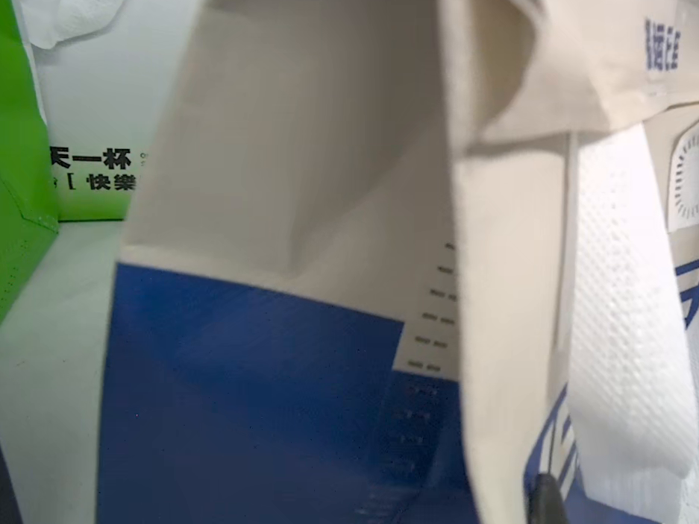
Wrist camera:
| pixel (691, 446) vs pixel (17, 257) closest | pixel (691, 446) |
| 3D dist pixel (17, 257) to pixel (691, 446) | 34.3 centimeters |
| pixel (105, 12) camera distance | 32.8 centimeters |
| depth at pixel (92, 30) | 33.2 centimeters |
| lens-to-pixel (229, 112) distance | 7.7 centimeters |
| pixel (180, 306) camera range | 9.7 centimeters |
